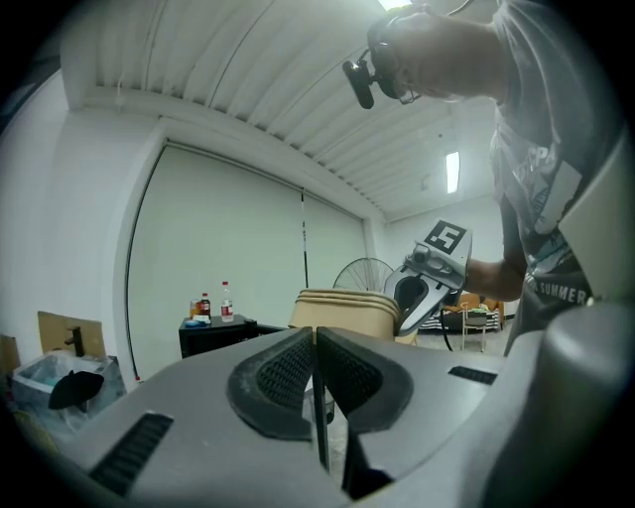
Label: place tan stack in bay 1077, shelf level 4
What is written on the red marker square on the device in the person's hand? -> The marker square isn't red; it's black and white.
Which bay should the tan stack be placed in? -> Bay 1077
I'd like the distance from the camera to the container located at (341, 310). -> about 18 centimeters
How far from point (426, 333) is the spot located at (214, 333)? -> about 295 centimeters
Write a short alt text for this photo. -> A wide-angle view past gripper jaws shows a person holding a grey handheld device in a white room.
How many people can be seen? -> One person
